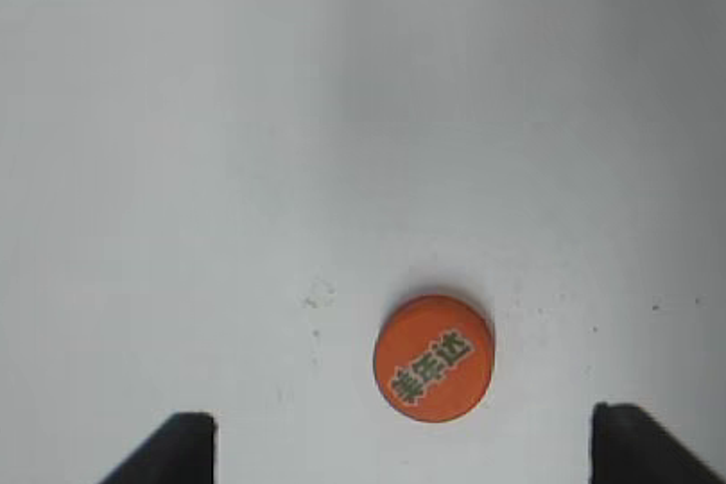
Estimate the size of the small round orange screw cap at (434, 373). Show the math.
True size ≈ 2.8 cm
Edges: (434, 296), (434, 422)
Size in the image = 422 - 296 = 126 px
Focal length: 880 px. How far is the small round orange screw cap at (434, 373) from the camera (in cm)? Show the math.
Distance from the camera = focal length · true size / size in the image = 880 · 2.8 / 126 = 19.6 cm
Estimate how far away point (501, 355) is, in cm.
20.3
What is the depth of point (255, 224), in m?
0.204
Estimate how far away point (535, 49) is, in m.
0.186
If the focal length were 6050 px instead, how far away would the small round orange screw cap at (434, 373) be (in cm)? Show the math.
Distance from the camera = focal length · true size / size in the image = 6050 · 2.8 / 126 = 134.4 cm
